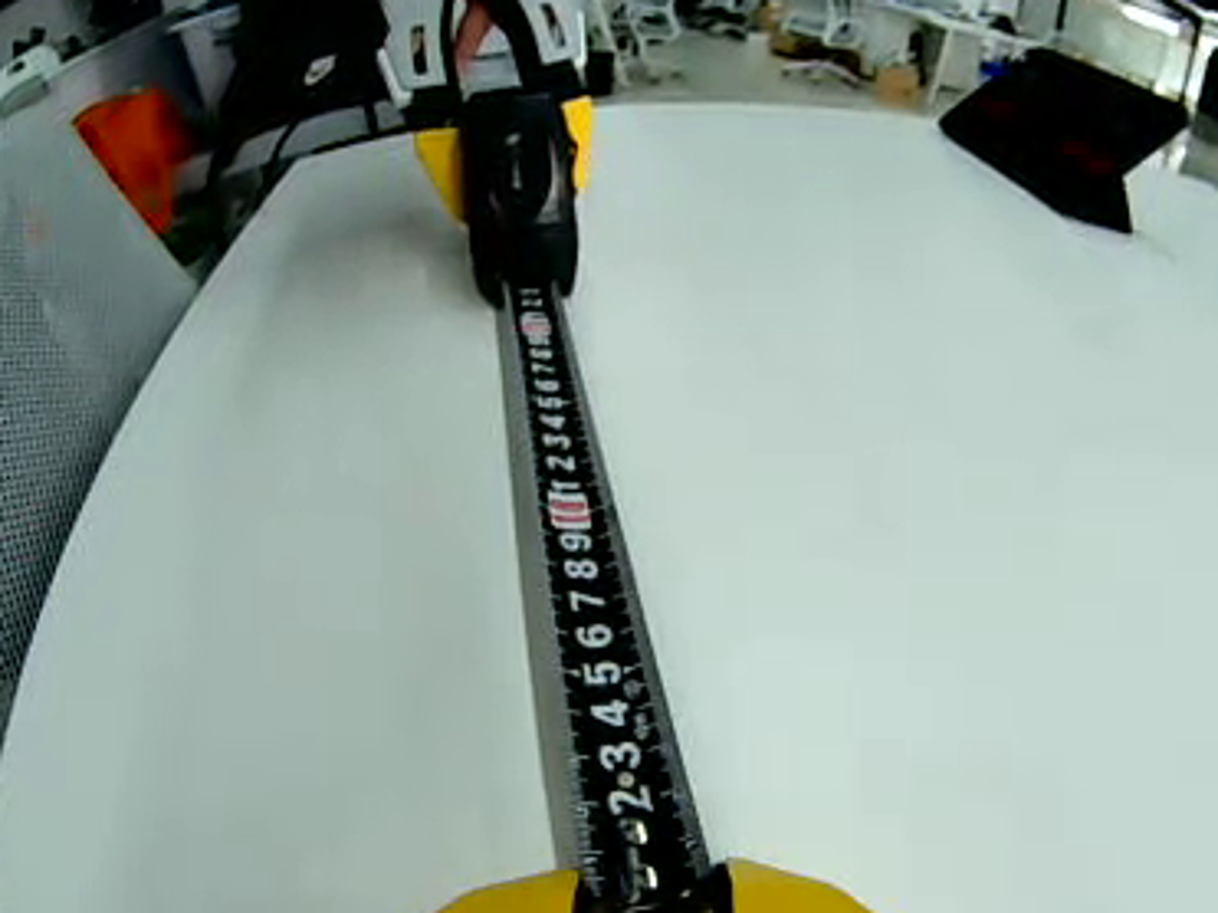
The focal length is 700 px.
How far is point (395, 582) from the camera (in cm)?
17.7
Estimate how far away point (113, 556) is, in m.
0.180
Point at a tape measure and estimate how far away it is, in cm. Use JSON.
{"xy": [638, 845], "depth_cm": 11.4}
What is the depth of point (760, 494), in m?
0.202
